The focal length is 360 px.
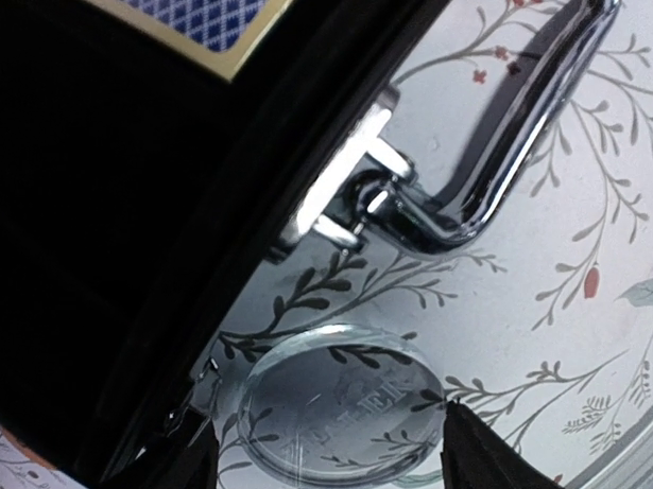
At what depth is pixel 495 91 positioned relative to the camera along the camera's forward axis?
7.8 cm

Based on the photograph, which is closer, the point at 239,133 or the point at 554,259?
the point at 239,133

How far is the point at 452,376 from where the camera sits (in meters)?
0.099

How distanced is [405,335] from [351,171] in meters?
0.054

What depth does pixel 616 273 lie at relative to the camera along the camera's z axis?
0.093 meters

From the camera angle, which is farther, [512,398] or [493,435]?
[512,398]

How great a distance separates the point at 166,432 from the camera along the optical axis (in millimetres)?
69

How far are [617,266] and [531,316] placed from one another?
0.122 ft

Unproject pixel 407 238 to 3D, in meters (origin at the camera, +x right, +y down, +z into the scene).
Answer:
(0.015, -0.001, 0.067)

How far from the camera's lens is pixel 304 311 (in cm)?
9.1

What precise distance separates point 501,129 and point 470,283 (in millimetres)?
41

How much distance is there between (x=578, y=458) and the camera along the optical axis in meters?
0.118

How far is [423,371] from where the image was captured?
0.092m

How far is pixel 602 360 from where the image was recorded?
10.2 centimetres

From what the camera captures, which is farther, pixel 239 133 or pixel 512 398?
pixel 512 398

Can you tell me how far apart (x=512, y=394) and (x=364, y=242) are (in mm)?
85

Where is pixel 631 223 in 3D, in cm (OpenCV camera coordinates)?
(9.9, -0.7, 8.9)
